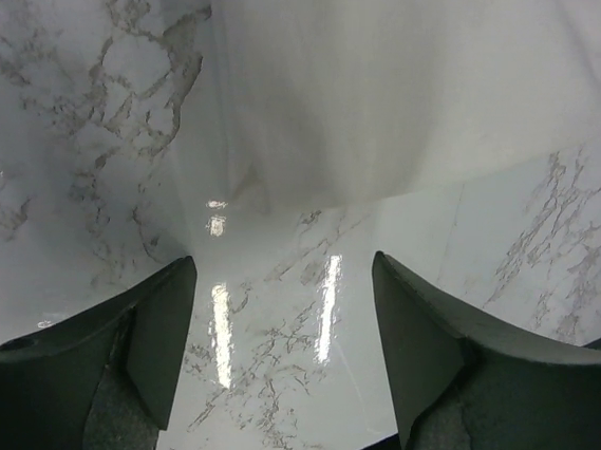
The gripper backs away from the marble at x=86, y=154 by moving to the right.
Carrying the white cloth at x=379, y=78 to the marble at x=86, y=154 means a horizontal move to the left in the frame.
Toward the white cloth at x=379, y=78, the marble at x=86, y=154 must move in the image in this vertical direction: up.
